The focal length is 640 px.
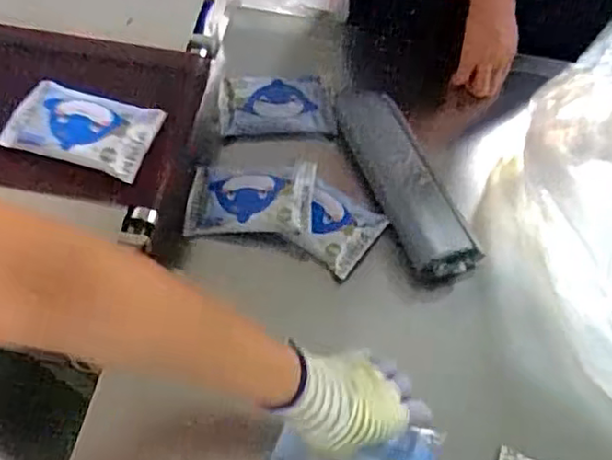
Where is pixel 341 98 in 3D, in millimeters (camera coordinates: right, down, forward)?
(43, -158, 771)

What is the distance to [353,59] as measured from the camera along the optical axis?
869 mm

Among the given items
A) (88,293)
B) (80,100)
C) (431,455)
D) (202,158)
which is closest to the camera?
(88,293)

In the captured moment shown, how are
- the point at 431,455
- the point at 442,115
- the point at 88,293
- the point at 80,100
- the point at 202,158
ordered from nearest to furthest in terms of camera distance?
1. the point at 88,293
2. the point at 431,455
3. the point at 80,100
4. the point at 202,158
5. the point at 442,115

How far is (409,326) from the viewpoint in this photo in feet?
3.11

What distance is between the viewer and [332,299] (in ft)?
3.18

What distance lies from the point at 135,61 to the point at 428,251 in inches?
14.97

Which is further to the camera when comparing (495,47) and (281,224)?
(495,47)

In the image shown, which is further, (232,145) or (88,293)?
(232,145)

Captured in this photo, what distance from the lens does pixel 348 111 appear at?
2.468 ft

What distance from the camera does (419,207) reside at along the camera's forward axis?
68.7 centimetres

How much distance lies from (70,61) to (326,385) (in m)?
0.47

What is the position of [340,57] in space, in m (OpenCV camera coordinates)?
(0.048, -0.237, 0.875)

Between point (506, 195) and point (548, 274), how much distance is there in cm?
13.5

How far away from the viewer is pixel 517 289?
0.82 meters

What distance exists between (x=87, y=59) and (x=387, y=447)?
1.678ft

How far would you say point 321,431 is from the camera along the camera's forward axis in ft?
1.55

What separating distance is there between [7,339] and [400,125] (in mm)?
497

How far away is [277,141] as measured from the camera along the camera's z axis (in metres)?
0.76

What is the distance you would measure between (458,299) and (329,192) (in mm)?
306

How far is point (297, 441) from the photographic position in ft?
1.89

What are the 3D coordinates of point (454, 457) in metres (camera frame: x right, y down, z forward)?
(0.241, 0.370, 1.035)
